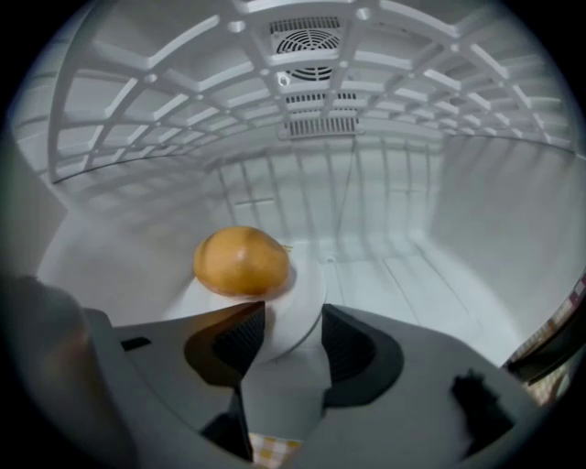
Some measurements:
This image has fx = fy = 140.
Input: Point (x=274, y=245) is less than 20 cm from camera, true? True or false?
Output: true
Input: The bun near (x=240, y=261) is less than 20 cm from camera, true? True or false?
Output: true
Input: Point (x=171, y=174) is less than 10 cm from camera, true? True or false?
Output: false
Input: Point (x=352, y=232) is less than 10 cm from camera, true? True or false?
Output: false
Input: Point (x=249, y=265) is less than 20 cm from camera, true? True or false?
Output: true
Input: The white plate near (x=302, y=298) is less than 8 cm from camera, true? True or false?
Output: false
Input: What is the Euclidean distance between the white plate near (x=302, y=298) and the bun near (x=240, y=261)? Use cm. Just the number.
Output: 7.0
